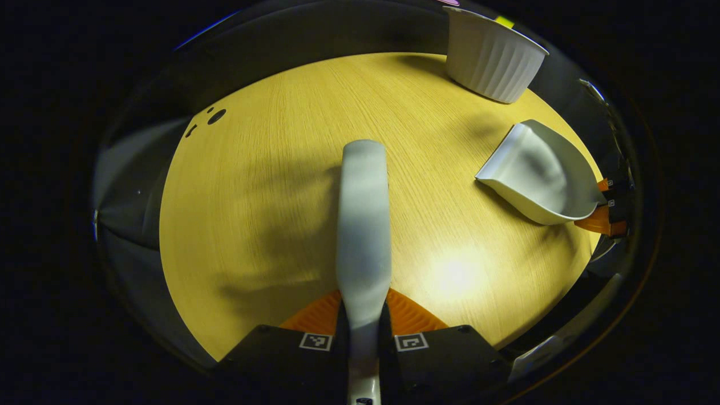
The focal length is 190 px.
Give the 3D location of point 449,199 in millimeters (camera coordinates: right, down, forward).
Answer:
(92, -4, 172)

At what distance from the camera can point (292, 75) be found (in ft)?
0.935

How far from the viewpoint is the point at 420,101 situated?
22.9 cm

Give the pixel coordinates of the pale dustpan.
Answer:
(538, 174)

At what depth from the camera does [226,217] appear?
0.173 metres

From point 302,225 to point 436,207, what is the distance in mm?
133

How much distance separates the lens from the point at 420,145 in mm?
197

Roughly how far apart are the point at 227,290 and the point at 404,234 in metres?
0.208

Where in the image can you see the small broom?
[364,226]

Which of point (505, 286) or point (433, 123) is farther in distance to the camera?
point (433, 123)

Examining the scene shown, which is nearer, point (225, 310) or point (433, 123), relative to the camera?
point (225, 310)

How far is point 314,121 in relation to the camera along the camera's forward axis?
0.713 ft

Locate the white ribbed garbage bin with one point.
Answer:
[492, 55]

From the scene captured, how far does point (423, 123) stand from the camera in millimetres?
210

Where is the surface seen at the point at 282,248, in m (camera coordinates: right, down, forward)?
(-0.075, 0.050, 0.160)

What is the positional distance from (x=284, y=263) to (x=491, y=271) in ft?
0.692

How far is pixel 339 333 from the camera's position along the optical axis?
7.5 cm

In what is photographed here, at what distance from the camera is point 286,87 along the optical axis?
0.861 ft

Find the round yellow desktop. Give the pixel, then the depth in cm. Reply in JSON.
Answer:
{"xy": [270, 186], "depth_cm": 18.4}

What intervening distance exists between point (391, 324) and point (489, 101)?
16.59 inches

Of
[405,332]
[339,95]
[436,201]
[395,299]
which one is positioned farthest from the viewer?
[339,95]
